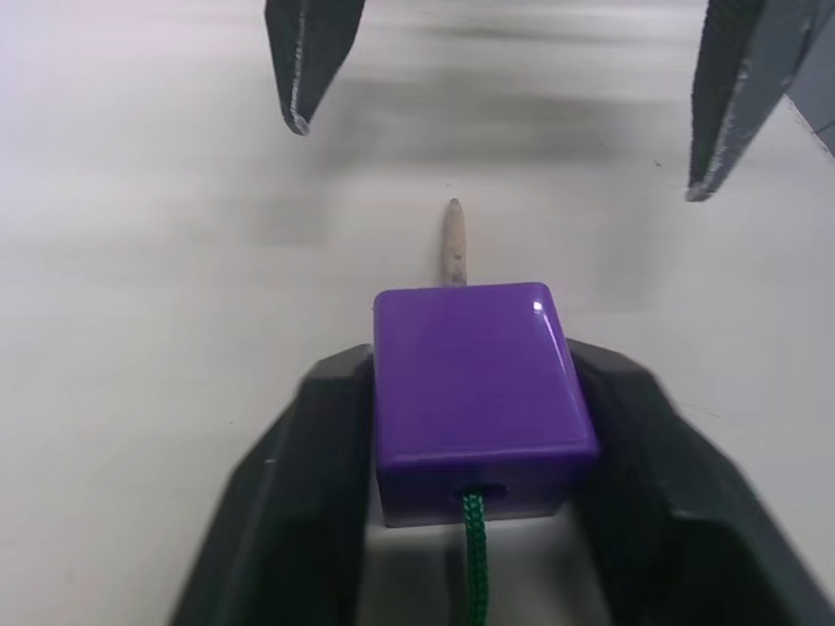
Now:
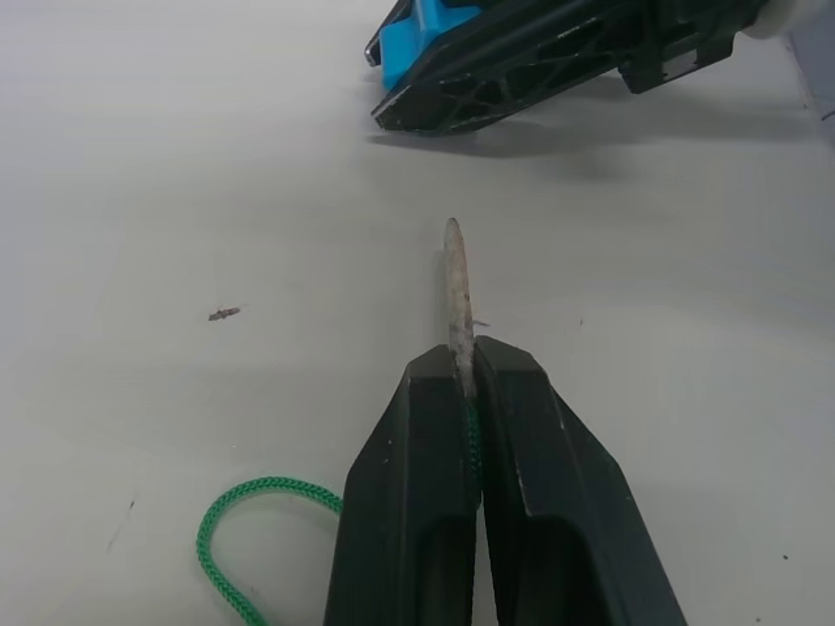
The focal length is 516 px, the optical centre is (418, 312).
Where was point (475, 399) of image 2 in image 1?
on the gripper
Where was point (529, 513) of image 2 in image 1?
on the gripper
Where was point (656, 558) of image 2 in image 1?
on the gripper
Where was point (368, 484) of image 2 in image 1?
on the gripper
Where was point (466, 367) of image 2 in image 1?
on the gripper
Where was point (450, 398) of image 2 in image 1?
on the gripper
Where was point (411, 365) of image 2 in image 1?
on the gripper
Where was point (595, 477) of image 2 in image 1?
on the gripper
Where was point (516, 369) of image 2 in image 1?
on the gripper
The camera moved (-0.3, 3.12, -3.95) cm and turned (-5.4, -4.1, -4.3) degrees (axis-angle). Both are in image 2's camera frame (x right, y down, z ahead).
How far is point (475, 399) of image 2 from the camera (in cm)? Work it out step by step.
Same point in image 1: it moves with the camera, so can't triangulate
Depth by eye ~ 8.4 cm
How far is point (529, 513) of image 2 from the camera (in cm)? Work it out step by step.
Same point in image 1: it moves with the camera, so can't triangulate
Depth by eye ~ 5.8 cm
